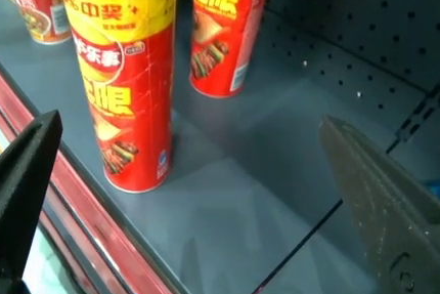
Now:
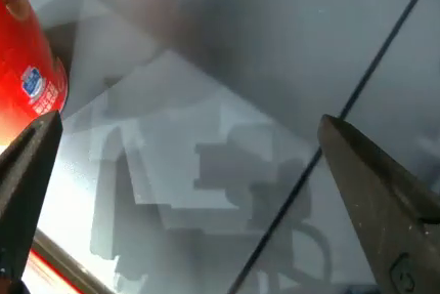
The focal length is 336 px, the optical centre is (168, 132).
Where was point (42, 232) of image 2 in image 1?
[143, 242]
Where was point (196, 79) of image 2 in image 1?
[243, 176]
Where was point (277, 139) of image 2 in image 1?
[288, 217]
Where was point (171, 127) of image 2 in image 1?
[225, 199]
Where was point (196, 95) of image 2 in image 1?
[242, 185]
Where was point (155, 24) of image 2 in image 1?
[223, 142]
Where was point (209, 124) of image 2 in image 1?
[247, 201]
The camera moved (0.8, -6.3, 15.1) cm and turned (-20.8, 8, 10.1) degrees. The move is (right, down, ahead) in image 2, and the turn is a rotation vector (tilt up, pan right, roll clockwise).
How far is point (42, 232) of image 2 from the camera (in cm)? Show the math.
Same point in image 1: (143, 242)
Lens distortion: small
Corrected for the turn = (143, 242) rotated by (20.8, -8, -10.1) degrees = (106, 124)
Shift in y = 124 - 232 = -108 px
Pixels from centre = 124 - 132 = -8 px
Depth = (focal length × move down - pixels from centre × move ahead) / shift = (336 × (-6.3) - (-8) × 15.1) / (-108) = (-2116.8 - (-120.8)) / (-108) = -1996 / (-108) = 18.5 cm
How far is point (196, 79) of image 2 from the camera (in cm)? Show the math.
Same point in image 1: (243, 176)
Lens distortion: small
Corrected for the turn = (243, 176) rotated by (20.8, -8, -10.1) degrees = (192, 43)
Shift in y = 43 - 79 = -36 px
Pixels from centre = 43 - 132 = -89 px
Depth = (focal length × move down - pixels from centre × move ahead) / shift = (336 × (-6.3) - (-89) × 15.1) / (-36) = (-2116.8 - (-1343.9)) / (-36) = -772.9 / (-36) = 21.5 cm
